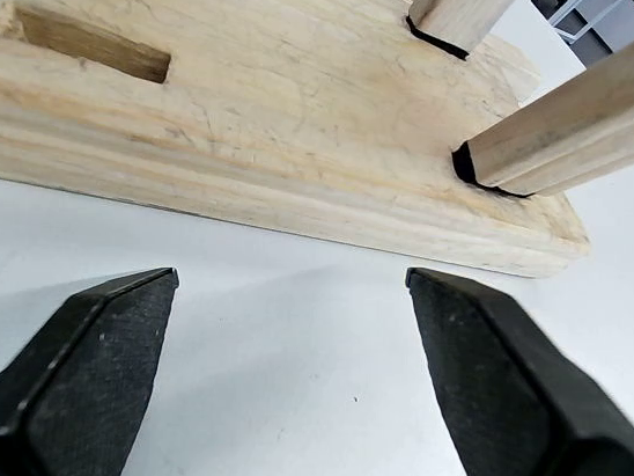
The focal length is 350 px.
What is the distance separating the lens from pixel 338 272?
0.124 meters

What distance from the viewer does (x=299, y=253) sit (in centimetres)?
12.1

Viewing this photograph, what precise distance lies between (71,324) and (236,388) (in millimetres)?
48

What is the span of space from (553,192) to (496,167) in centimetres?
4.5

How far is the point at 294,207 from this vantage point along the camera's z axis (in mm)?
111

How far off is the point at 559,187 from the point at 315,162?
0.106 meters

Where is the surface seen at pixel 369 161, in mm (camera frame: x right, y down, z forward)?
(17, -24, 115)

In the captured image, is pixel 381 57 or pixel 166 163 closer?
pixel 166 163

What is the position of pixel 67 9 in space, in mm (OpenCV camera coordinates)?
(-63, -58, 88)

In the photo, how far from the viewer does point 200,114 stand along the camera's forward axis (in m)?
0.091

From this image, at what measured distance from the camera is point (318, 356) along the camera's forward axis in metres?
0.107

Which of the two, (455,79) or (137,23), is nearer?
(137,23)

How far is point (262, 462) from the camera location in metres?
0.087

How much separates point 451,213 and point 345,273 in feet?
0.137

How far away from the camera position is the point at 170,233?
10.3 centimetres

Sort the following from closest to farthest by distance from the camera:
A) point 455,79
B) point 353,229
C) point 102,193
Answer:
point 102,193
point 353,229
point 455,79

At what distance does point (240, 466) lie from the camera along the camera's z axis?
0.084m

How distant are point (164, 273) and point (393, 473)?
0.280 ft

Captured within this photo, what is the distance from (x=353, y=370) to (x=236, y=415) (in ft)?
0.127

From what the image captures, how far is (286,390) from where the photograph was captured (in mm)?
99

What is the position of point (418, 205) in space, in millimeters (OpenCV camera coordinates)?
(33, -10, 118)

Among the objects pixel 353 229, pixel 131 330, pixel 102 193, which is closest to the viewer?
pixel 131 330

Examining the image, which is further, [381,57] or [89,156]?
[381,57]
